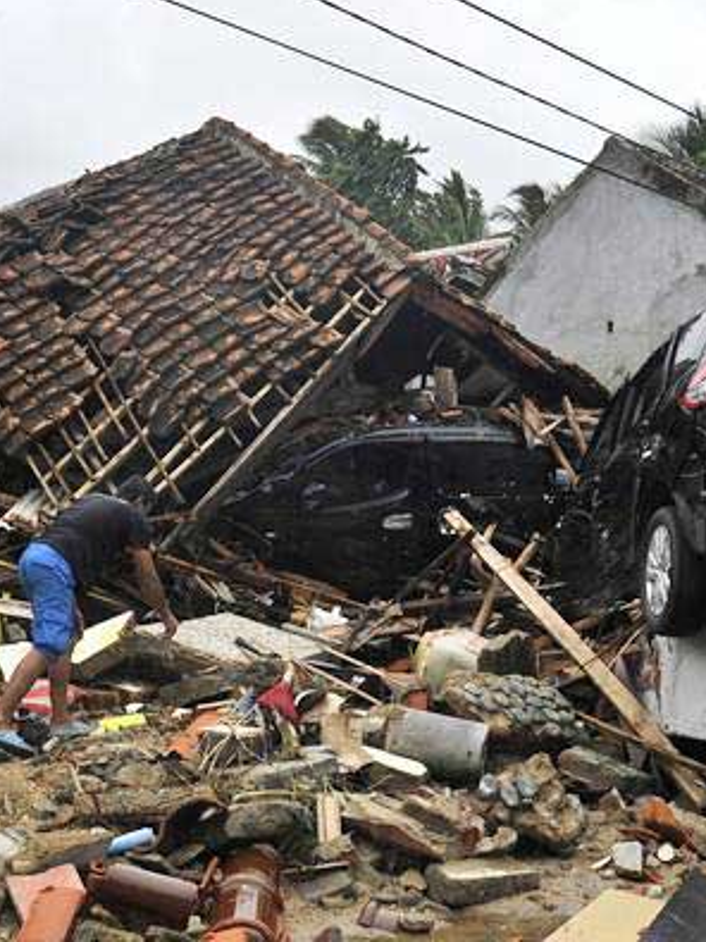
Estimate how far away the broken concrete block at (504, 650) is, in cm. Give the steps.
Endpoints: (477, 658), (538, 658)
Real span: about 36.5 cm
Span in pixels = 538 - 477 = 61 px
Focal length: about 1120 px
Depth = focal length * real span / span in pixels = 1120 * 36.5 / 61 = 670.2 cm
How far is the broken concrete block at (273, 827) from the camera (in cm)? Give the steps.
Endpoints: (225, 818), (314, 833)
Real span: about 35.6 cm
Span in pixels = sqrt((314 - 225)^2 + (833 - 818)^2) = 90 px
Depth = focal length * real span / span in pixels = 1120 * 35.6 / 90 = 443.0 cm
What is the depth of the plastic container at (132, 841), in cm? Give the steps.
Endpoints: (106, 850), (158, 834)
Real span: about 21.3 cm
Span in pixels = sqrt((158 - 106)^2 + (850 - 834)^2) = 54 px
Depth = focal length * real span / span in pixels = 1120 * 21.3 / 54 = 441.8 cm
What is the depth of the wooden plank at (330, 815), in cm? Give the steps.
Endpoints: (327, 791), (329, 843)
Real span: about 22.1 cm
Span in pixels = sqrt((329 - 327)^2 + (843 - 791)^2) = 52 px
Depth = focal length * real span / span in pixels = 1120 * 22.1 / 52 = 476.0 cm
